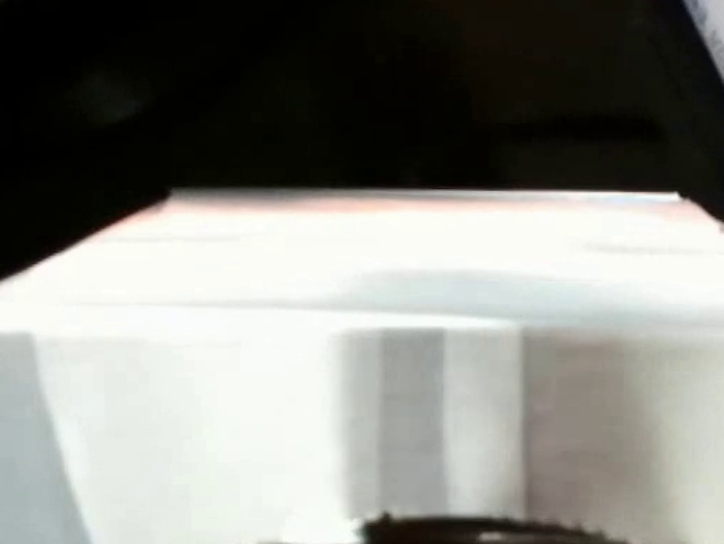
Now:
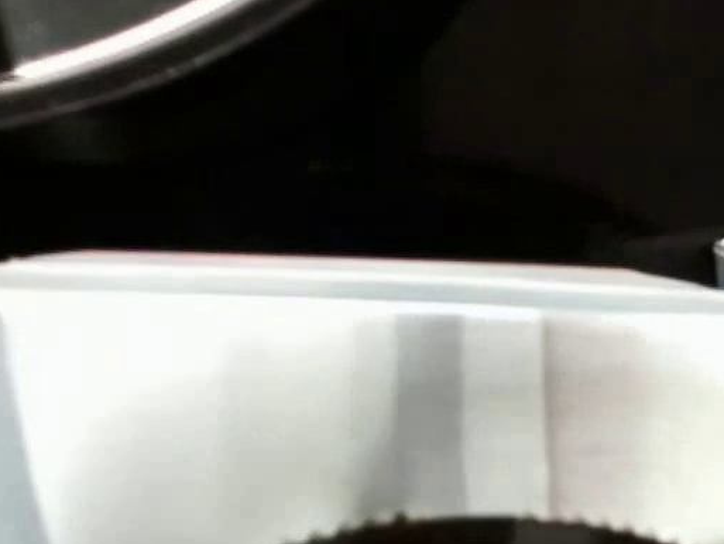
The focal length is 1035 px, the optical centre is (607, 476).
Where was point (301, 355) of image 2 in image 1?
moved
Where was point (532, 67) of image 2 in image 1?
out of view
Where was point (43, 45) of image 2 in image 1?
out of view
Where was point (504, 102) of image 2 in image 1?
out of view
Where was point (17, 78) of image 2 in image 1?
out of view
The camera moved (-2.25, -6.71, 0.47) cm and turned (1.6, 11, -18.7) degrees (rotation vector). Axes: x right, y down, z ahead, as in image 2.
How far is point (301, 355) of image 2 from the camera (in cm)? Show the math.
Same point in image 1: it moved, so can't triangulate
Depth by eye ~ 11.3 cm
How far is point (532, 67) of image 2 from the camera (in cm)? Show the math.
Same point in image 1: out of view, so can't triangulate
Depth by eye ~ 25.2 cm
